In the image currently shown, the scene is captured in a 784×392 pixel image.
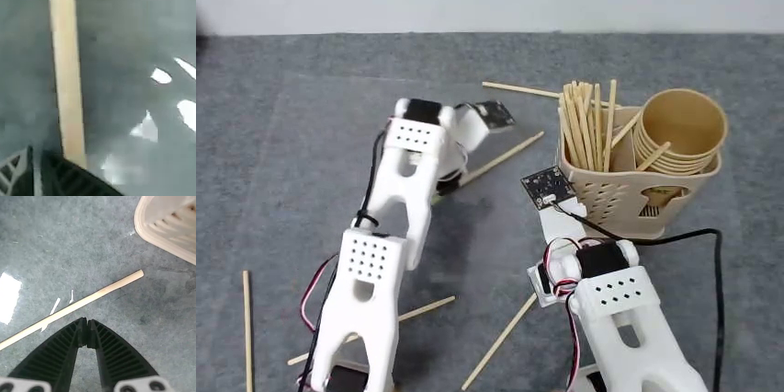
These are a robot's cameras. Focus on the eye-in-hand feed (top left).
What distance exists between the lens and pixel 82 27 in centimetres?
11.3

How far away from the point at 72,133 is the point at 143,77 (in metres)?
0.025

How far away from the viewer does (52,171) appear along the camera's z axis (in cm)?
11.7

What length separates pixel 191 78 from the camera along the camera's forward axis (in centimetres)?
12.1

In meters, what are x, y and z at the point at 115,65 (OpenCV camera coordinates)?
(0.005, -0.009, 0.118)

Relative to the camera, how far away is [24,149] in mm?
126

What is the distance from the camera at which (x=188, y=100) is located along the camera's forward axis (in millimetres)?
123

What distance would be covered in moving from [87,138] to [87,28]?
0.033 meters

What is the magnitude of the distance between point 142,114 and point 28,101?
33mm

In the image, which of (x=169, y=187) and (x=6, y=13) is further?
(x=169, y=187)

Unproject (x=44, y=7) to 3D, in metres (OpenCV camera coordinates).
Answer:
(-0.014, -0.023, 0.110)

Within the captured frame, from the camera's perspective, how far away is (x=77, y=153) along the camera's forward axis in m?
0.122

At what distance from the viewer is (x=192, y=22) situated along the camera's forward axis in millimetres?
114

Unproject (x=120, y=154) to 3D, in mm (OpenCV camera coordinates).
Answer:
(7, 17, 129)

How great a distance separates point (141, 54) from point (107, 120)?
0.021 meters

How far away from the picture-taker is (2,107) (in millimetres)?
121

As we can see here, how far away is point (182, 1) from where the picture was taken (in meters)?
0.112
